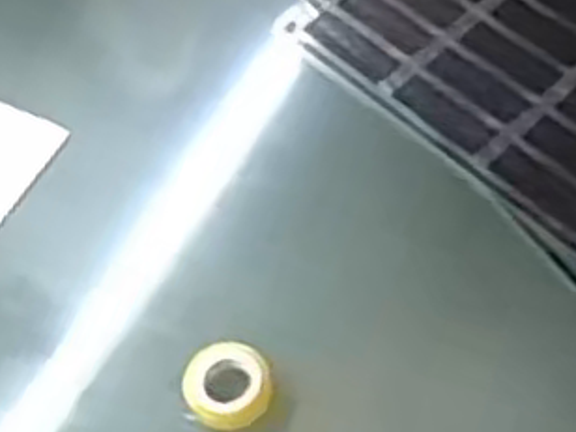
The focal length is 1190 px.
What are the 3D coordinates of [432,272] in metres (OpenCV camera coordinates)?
(0.079, 0.031, 0.644)

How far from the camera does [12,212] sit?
0.719m

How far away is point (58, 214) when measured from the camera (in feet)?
2.362

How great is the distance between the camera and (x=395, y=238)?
66.1cm

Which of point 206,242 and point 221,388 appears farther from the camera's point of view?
point 206,242

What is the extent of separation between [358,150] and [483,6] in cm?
14.2

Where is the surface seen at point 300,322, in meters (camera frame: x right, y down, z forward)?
(0.007, 0.057, 0.635)

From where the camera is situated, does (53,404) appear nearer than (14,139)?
Yes

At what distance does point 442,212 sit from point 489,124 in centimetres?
7.2

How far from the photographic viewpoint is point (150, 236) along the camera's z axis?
0.698m

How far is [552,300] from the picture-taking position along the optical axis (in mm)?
630

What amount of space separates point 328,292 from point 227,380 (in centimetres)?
7.2

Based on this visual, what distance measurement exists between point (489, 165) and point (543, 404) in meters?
0.158

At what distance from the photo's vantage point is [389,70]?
741 millimetres

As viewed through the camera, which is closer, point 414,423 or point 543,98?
point 414,423

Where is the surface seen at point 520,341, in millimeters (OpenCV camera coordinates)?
(122, 66, 619)

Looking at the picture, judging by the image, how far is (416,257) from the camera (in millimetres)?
651

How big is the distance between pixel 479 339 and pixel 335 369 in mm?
77

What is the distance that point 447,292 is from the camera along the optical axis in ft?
2.090

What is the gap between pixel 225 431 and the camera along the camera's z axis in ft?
2.024

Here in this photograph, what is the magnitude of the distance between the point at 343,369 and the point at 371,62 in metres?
0.216
